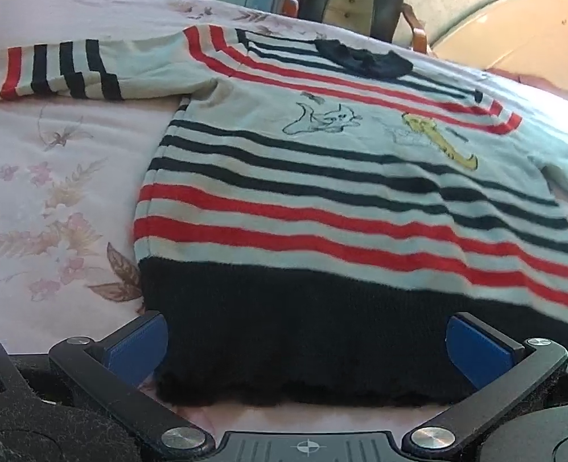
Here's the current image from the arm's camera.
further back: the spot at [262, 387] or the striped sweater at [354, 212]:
the striped sweater at [354, 212]
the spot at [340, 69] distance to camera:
55 centimeters
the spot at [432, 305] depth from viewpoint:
27 centimeters
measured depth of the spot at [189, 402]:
21 centimeters
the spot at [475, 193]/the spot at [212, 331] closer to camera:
the spot at [212, 331]
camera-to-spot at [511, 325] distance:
27 centimeters
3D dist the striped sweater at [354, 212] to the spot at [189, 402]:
19 centimeters
